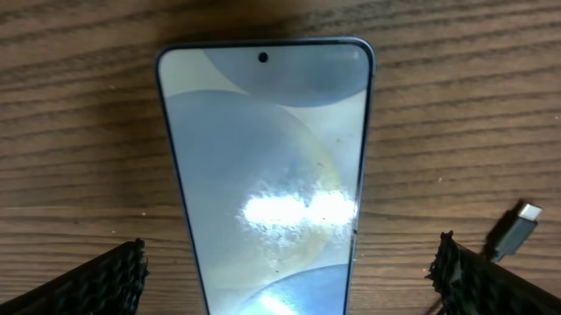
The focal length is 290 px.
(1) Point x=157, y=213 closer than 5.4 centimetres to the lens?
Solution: No
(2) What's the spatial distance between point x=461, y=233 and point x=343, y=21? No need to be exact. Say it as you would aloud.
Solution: Twelve centimetres
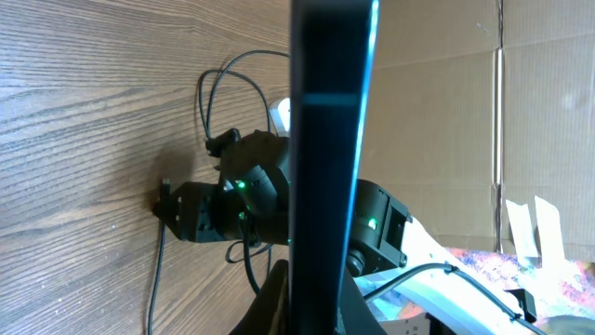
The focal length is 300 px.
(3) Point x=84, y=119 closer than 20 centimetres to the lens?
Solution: No
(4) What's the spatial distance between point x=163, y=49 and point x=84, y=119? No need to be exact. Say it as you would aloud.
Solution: Fourteen centimetres
